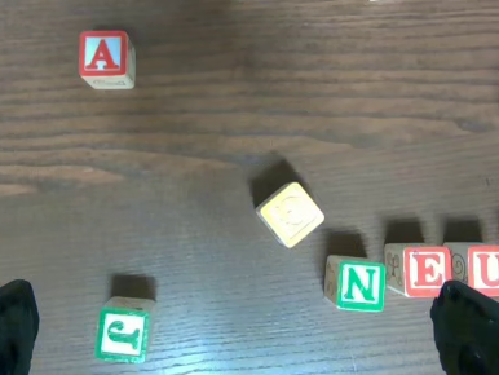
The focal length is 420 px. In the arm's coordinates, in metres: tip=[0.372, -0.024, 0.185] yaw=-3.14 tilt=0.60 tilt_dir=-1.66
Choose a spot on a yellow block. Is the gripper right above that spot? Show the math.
Yellow block: at (291, 214)
Where the gripper would land: (212, 247)
Error right in the picture ≈ 0.048 m
Error up in the picture ≈ 0.023 m
Picture right, in the arm's axes = (cos(yaw), sin(yaw)) = (cos(-3.14), sin(-3.14)) = (-1.000, -0.002)
Picture up, in the arm's axes = (-sin(yaw), cos(yaw)) = (0.002, -1.000)
Move = error right × picture right + error up × picture up = 0.048 × (-1.000, -0.002) + 0.023 × (0.002, -1.000) = (-0.048, -0.023) m
Target = tip + move = (0.372, -0.024) + (-0.048, -0.023) = (0.324, -0.047) m
Length of the move = √((-0.048)² + (-0.023)²) = 0.053 m
Lined up (within 0.02 m)? 0.053 ≥ 0.02, so no
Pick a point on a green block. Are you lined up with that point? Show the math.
Green block: at (123, 332)
Where the gripper would land: (212, 247)
Error right in the picture ≈ -0.053 m
Error up in the picture ≈ -0.048 m
Picture right, in the arm's axes = (cos(yaw), sin(yaw)) = (cos(-3.14), sin(-3.14)) = (-1.000, -0.002)
Picture up, in the arm's axes = (-sin(yaw), cos(yaw)) = (0.002, -1.000)
Move = error right × picture right + error up × picture up = -0.053 × (-1.000, -0.002) + (-0.048) × (0.002, -1.000) = (0.053, 0.048) m
Target = tip + move = (0.372, -0.024) + (0.053, 0.048) = (0.425, 0.024) m
Length of the move = √(0.053² + 0.048²) = 0.072 m
Lined up (within 0.02 m)? 0.072 ≥ 0.02, so no
